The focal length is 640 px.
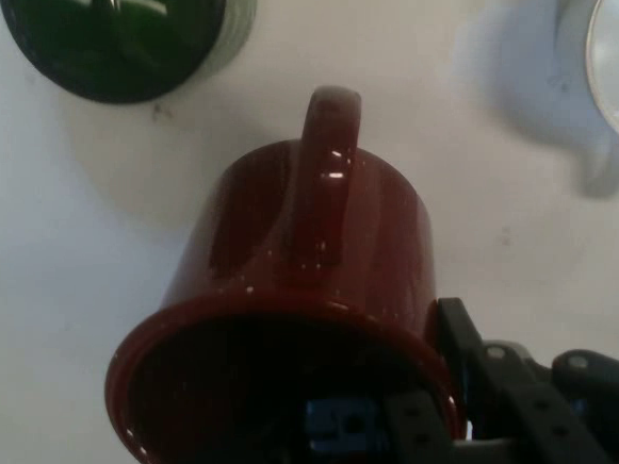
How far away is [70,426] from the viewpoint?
0.398m

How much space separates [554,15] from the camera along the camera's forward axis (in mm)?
288

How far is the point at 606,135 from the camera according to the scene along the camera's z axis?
11.77 inches

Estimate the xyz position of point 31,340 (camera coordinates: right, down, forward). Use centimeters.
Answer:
(-16.3, 6.4, 38.3)

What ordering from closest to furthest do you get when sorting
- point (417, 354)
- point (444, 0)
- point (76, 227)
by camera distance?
point (417, 354), point (444, 0), point (76, 227)

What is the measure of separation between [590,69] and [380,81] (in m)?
0.109

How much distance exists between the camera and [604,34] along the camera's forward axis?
0.930 ft

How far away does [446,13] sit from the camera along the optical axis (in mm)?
295

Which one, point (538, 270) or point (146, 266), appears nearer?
point (538, 270)

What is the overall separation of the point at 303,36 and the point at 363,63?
0.104 feet

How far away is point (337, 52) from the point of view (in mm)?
308

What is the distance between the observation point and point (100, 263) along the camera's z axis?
36.1cm

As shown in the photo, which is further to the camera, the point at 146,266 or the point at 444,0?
the point at 146,266

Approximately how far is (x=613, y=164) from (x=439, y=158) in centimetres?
7.9

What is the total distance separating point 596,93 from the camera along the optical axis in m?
0.225

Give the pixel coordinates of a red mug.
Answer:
[315,281]

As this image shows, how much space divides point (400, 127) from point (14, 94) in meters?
0.201

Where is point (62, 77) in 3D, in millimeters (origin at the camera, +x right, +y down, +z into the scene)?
(-101, -64, 267)
